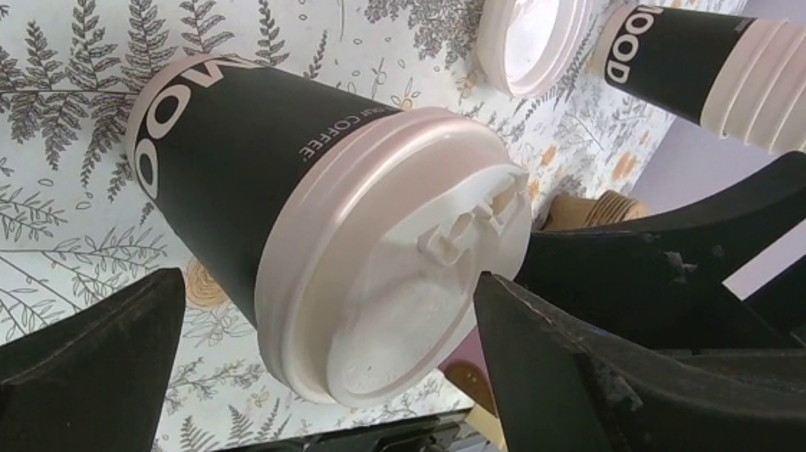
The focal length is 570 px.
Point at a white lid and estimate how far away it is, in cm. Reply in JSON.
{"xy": [377, 256], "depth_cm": 12.6}
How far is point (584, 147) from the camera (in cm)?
54.5
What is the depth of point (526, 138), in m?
0.441
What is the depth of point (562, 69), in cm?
36.4
